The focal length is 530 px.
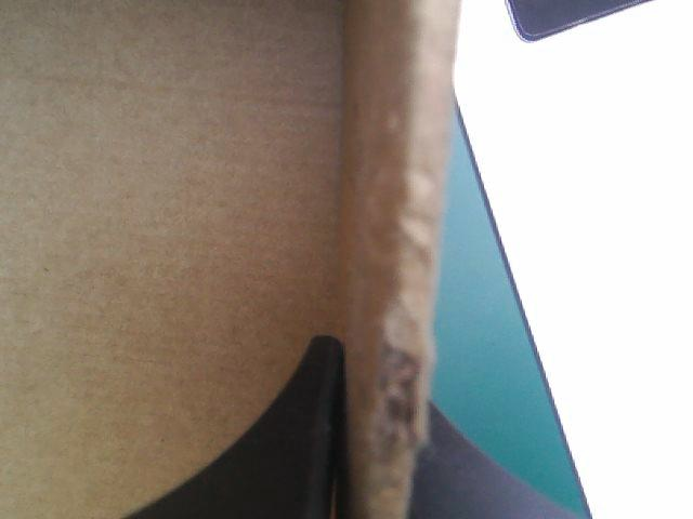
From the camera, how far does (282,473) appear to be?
0.225 feet

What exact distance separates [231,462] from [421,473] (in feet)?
0.082

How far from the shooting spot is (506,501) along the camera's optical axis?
0.063 metres

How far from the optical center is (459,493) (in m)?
0.065

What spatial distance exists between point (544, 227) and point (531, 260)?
1.5 centimetres

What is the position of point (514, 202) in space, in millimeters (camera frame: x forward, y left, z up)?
(232, -73, 14)

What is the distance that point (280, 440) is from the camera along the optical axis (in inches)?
3.04

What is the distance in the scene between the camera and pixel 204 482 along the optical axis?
0.066 meters

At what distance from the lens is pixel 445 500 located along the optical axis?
0.063 meters

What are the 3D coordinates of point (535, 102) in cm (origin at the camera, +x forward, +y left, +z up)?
(22.9, -8.1, 5.6)

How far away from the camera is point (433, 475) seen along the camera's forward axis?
0.069m

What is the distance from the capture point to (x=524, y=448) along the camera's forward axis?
23.9cm

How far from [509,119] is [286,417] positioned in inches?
7.20

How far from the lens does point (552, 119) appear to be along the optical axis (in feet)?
0.757

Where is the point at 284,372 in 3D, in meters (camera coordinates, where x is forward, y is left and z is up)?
(0.144, 0.016, -0.037)
